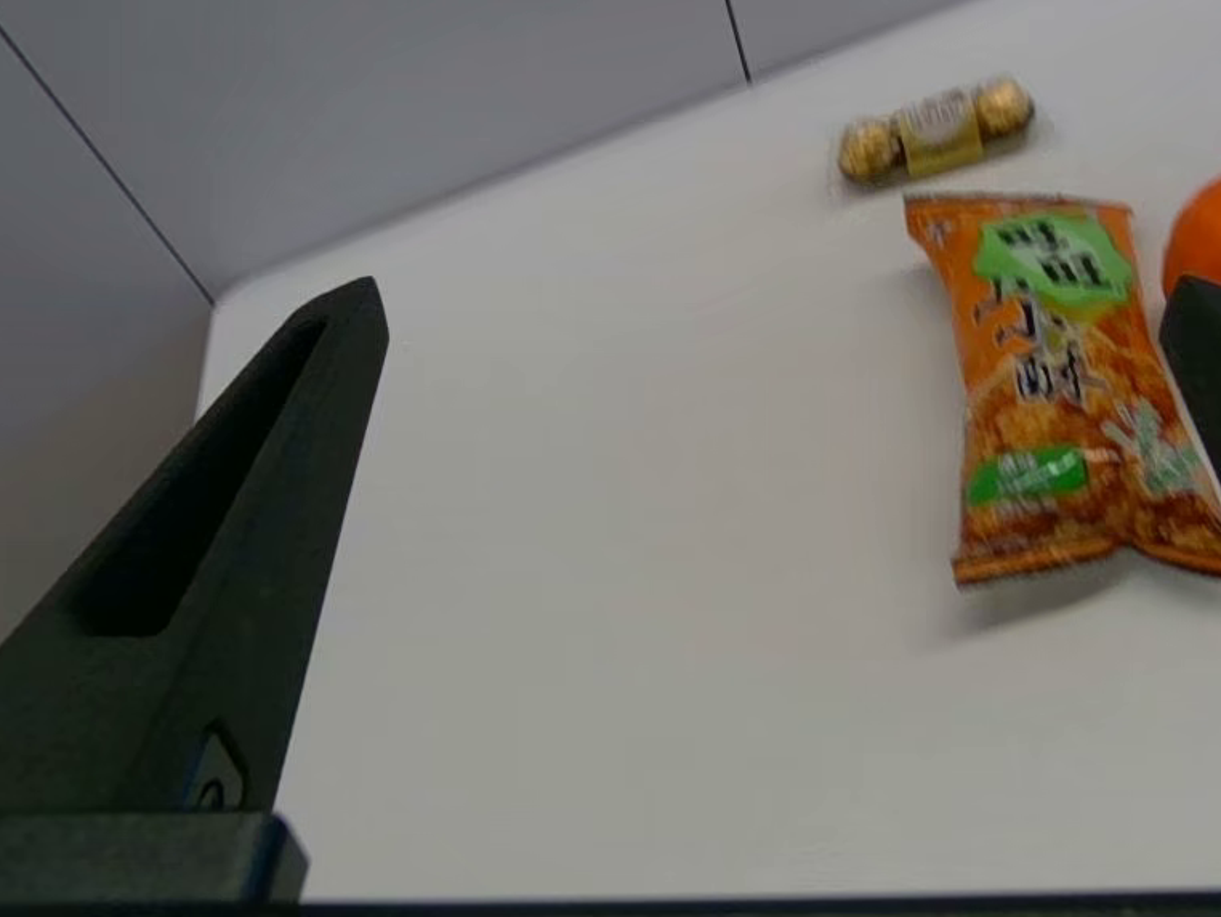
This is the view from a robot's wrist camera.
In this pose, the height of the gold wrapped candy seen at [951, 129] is thirty-two millimetres.
